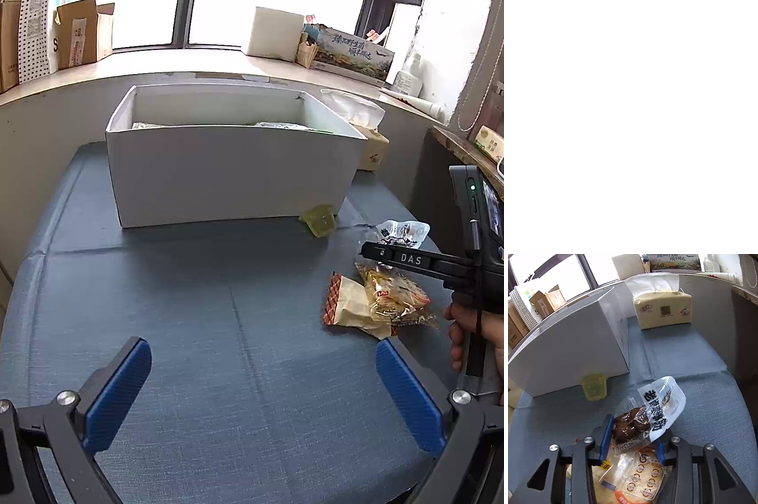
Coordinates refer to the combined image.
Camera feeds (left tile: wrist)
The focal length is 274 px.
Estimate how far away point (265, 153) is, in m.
0.267
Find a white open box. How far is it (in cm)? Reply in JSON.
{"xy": [226, 166], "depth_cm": 26.6}
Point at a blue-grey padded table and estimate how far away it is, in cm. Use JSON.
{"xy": [190, 308], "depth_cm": 23.7}
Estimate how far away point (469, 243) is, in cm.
16.9
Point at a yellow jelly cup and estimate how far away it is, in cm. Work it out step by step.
Location: (320, 220)
Edge pixels: (311, 208), (333, 231)
Apparent span = √((333 − 311)² + (231 − 208)²) = 32 px
True span ≈ 4.0 cm
Depth = focal length × true span ÷ apparent span = 274 × 4.0 ÷ 32 = 34.2 cm
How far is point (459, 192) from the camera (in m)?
0.179
